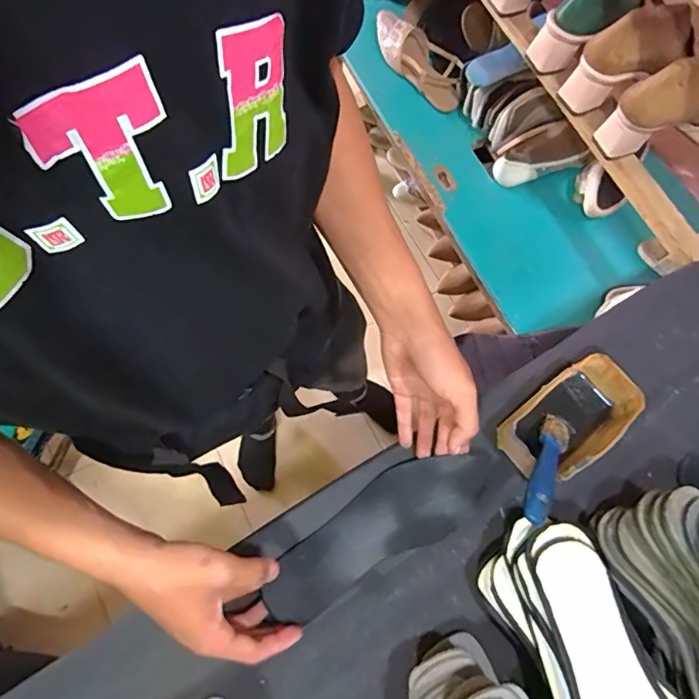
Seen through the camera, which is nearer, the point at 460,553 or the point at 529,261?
the point at 460,553

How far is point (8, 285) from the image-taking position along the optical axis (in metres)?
0.206

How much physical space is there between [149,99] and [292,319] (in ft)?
0.738

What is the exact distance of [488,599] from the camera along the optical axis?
1.533 ft

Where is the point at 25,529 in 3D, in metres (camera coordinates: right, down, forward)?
(-0.230, 0.128, 0.361)

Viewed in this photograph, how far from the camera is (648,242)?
2.800 feet

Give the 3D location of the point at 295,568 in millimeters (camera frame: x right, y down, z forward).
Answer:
(-51, 206, 483)

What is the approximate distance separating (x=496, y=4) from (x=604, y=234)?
0.420 meters

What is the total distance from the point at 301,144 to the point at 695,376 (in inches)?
19.96

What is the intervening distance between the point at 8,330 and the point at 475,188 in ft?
2.829

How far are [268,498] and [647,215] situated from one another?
41.48 inches

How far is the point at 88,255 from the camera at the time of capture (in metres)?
0.220

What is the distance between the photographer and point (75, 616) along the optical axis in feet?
3.890

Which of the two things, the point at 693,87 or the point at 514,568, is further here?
the point at 693,87

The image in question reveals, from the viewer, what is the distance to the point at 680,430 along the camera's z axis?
541mm

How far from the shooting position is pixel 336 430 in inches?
54.82

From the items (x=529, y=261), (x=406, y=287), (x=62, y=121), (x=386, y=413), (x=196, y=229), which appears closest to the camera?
(x=62, y=121)

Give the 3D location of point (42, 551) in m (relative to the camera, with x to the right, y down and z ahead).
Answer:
(-0.218, 0.143, 0.361)

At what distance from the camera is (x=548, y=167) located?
900mm

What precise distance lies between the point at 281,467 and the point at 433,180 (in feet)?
2.744

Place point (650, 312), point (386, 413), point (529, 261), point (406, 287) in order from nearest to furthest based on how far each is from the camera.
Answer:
point (406, 287) < point (650, 312) < point (529, 261) < point (386, 413)

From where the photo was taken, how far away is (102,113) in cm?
17.4

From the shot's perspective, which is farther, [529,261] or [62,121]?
[529,261]
